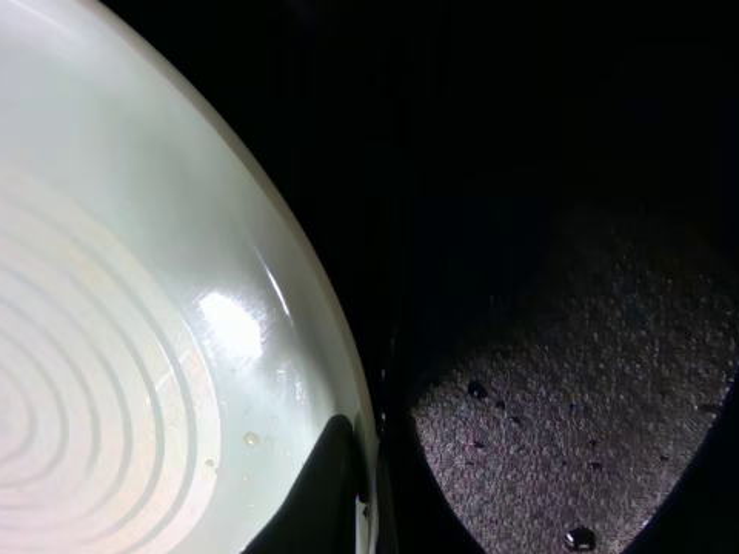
What would it take, sideways and vertically, for the arm to point at the wet tray at pixel [596, 383]? Give it in cm. A rough figure will do. Answer: I'd say 4 cm right and 2 cm up.
Please say distance from gripper finger tip until the plate at pixel [59, 339]. Give it in cm. A rough figure will do. Answer: Estimated at 6 cm.
